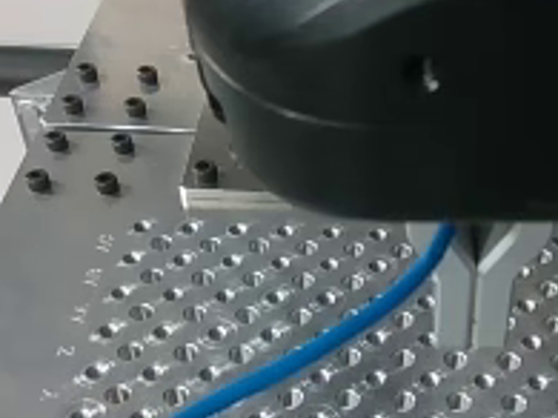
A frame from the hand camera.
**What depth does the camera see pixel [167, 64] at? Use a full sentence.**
Pixel [167, 64] sits 48.1 cm from the camera.

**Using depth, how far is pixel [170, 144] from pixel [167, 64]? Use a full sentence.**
The straight-line distance between pixel [170, 144] and pixel [167, 64] is 7.2 cm.

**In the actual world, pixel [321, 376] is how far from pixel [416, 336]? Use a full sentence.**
A string stretched from pixel [321, 376] to pixel [416, 336] would measure 4.0 cm.

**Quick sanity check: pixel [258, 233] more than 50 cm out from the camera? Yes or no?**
No

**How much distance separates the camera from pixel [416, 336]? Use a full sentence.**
The camera sees pixel [416, 336] at a depth of 32.4 cm.

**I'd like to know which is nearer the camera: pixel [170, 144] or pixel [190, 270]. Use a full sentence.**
For pixel [170, 144] versus pixel [190, 270], closer to the camera is pixel [190, 270].

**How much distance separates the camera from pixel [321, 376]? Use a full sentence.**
The range from the camera to pixel [321, 376] is 31.3 cm.

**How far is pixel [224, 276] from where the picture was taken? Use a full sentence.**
The estimated depth of pixel [224, 276] from the camera is 35.4 cm.

